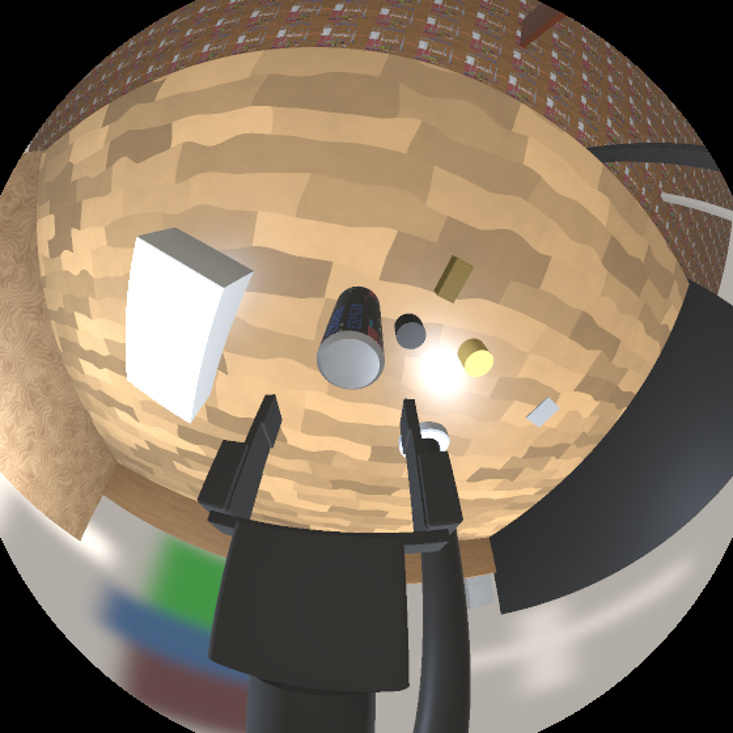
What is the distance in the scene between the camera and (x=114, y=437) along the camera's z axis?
1.737 feet

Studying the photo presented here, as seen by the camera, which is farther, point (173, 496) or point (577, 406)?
point (173, 496)

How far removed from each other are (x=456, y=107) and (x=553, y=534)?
1.028 m

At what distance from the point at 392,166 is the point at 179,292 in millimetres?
266

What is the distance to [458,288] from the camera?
266 millimetres

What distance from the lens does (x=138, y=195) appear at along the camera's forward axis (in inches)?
7.68

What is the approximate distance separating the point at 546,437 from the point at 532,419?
0.105 metres

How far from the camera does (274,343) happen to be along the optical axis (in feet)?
1.091

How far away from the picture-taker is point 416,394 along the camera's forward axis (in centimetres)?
37.7

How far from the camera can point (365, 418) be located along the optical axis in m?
0.405

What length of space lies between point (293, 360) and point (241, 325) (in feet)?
0.298

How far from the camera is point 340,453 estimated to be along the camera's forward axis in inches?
18.10

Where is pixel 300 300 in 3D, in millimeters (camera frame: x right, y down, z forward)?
(-82, -82, 299)

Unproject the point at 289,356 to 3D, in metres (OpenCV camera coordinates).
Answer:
(-0.108, -0.014, 0.344)

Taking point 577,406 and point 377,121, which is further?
point 577,406

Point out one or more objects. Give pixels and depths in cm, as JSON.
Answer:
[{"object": "cap", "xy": [410, 331], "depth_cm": 28.9}, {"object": "cylinder", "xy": [475, 357], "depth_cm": 30.1}, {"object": "block", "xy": [453, 279], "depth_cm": 26.0}, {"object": "can", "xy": [352, 340], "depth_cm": 17.9}, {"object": "box", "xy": [179, 317], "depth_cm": 22.8}, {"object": "tile", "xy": [542, 412], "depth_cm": 39.8}]

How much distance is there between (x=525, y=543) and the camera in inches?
24.08

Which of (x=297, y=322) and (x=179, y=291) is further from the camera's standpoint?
(x=297, y=322)
